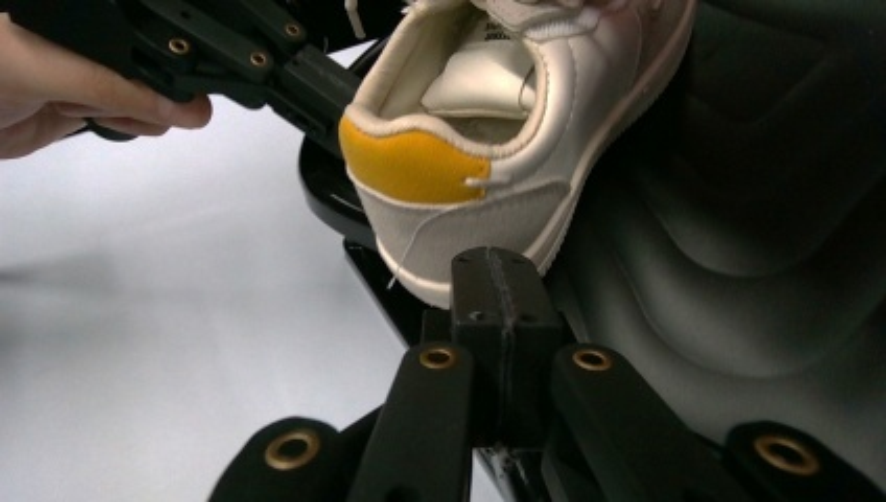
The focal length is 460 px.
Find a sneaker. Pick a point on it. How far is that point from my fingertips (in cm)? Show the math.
Where the fingertips would meet: at (478, 277), depth ≈ 11.2 cm
Sneaker: at (429, 137), depth ≈ 11.9 cm
Forward = object depth - fingertip depth = 11.9 - 11.2 = 0.7 cm
Right of the fingertips ≈ -1.2 cm
Down from the fingertips ≈ -3.6 cm
Total distance = √(forward² + right² + down²) = √(0.7² + (-1.2)² + (-3.6)²) = 3.9 cm
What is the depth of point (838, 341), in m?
0.118
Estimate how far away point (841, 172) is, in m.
0.134
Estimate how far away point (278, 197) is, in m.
0.357
